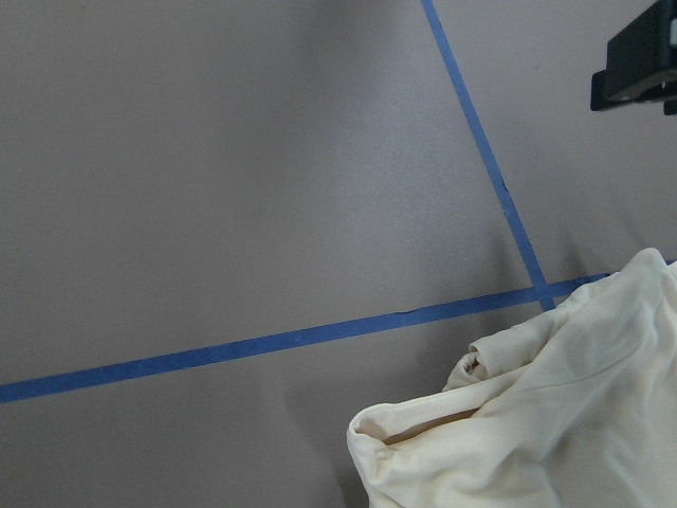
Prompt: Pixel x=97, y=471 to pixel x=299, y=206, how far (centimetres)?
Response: 19.2 centimetres.

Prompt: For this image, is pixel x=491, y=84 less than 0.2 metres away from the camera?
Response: No.

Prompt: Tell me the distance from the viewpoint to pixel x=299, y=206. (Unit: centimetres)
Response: 33.2 centimetres.

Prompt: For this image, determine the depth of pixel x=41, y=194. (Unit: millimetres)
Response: 313 millimetres.

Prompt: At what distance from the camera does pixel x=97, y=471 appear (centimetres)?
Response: 25.7 centimetres.

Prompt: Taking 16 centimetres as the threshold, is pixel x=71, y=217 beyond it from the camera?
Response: Yes.

